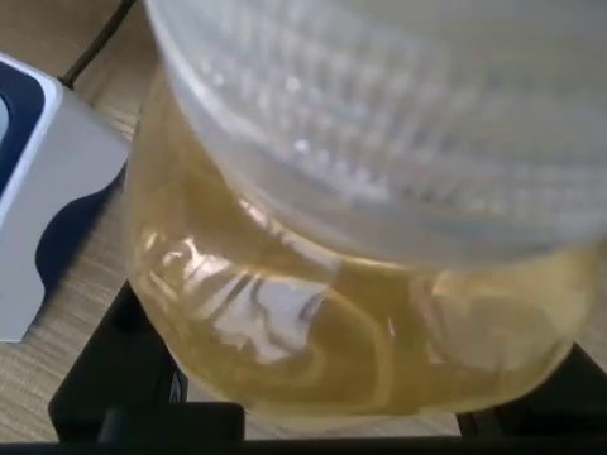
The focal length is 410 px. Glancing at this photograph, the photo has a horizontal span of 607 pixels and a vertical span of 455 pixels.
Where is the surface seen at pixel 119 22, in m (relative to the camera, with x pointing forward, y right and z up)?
(0.203, -0.095, 0.106)

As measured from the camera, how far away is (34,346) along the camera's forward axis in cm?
16.9

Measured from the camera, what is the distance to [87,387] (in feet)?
0.23

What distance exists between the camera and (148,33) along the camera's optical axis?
202 mm

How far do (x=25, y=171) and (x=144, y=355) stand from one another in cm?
11.5

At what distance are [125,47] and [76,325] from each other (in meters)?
0.14

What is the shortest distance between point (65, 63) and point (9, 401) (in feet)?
0.53

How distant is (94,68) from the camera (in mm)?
197

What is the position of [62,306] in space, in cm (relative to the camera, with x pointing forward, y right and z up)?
(17.5, -10.7, -3.5)

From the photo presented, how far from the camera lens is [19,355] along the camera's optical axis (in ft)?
0.55

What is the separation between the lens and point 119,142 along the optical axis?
0.19 metres

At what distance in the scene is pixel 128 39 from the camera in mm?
202

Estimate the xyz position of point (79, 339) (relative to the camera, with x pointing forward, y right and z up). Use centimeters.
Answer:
(17.1, -9.8, -4.9)

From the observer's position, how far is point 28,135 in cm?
14.5

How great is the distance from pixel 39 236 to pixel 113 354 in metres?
0.12

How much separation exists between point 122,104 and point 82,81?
25mm

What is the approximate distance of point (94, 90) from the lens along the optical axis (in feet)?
0.64

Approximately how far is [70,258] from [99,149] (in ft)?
0.17
